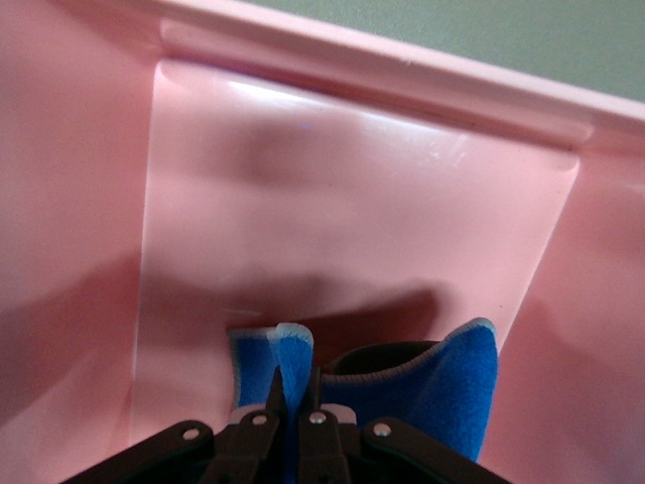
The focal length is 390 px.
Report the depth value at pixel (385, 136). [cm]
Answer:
approx. 20.1cm
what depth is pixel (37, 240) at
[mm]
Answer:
approx. 140mm
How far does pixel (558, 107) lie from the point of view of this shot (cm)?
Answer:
approx. 14.3cm
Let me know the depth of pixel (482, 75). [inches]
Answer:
approx. 5.1in
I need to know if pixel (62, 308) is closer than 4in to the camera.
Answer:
no
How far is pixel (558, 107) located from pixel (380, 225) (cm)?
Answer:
approx. 10.1cm
